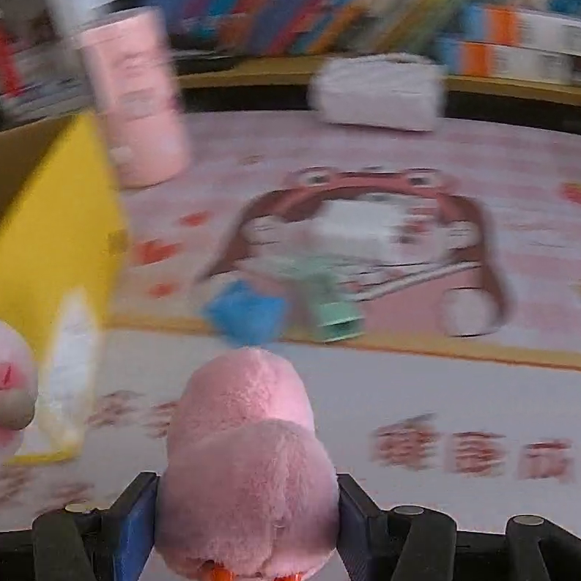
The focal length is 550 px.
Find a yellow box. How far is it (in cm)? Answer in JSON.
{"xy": [14, 217], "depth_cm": 24.7}
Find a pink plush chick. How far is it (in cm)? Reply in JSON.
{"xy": [246, 518], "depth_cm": 10.9}
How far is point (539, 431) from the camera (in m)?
0.250
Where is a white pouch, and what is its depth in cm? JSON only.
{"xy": [397, 91], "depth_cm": 46.6}
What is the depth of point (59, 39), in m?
0.777
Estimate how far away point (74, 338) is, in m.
0.307
